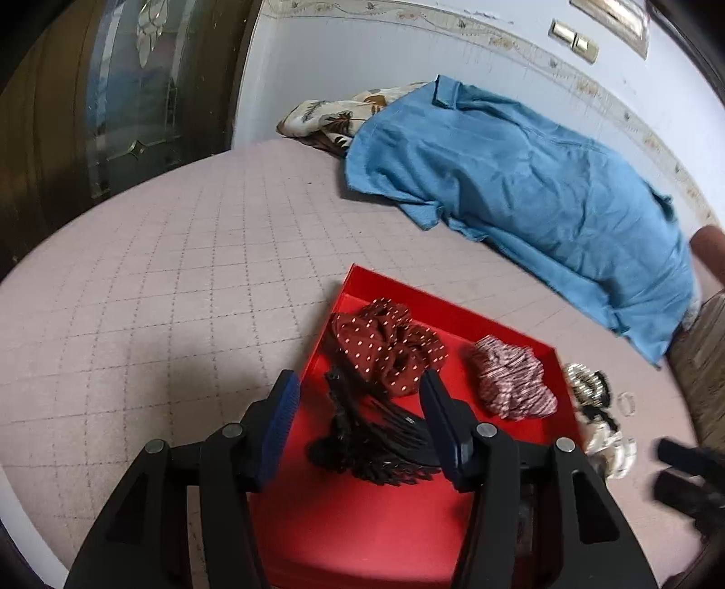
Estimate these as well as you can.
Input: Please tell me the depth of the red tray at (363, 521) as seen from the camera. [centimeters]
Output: Its depth is about 11.8 centimeters.
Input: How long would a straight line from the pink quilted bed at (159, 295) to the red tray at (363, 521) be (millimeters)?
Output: Around 229 millimeters.
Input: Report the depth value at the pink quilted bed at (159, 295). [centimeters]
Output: The depth is 19.4 centimeters.
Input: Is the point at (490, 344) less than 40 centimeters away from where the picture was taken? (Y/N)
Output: Y
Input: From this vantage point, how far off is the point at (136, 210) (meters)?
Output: Around 0.280 meters.
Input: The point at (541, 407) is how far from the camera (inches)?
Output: I'd estimate 7.3 inches.
